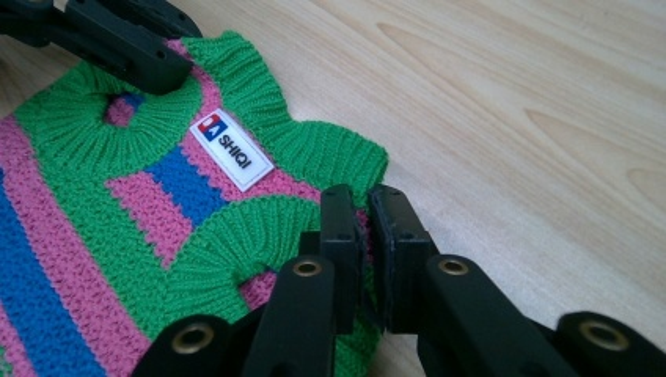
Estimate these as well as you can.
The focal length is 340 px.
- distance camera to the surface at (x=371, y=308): 0.08m
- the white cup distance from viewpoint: no white cup visible
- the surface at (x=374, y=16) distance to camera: 0.16m
